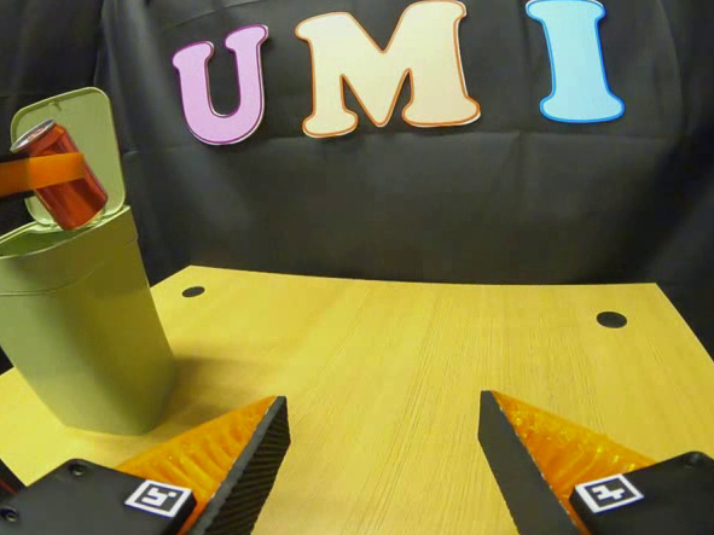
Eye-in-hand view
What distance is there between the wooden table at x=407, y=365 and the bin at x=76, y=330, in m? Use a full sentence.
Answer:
The distance separating the wooden table at x=407, y=365 and the bin at x=76, y=330 is roughly 0.410 m.
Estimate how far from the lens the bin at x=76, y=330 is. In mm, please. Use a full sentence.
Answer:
The bin at x=76, y=330 sits 325 mm from the camera.
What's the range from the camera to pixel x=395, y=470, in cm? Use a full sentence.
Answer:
Seen from the camera, pixel x=395, y=470 lies at a depth of 34.5 cm.
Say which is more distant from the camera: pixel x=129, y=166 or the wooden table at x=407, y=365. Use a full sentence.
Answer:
Of the pair pixel x=129, y=166 and the wooden table at x=407, y=365, the one farther out is pixel x=129, y=166.
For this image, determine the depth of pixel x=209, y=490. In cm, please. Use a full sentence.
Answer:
Pixel x=209, y=490 sits 8.3 cm from the camera.
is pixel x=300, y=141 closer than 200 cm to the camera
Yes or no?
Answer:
Yes
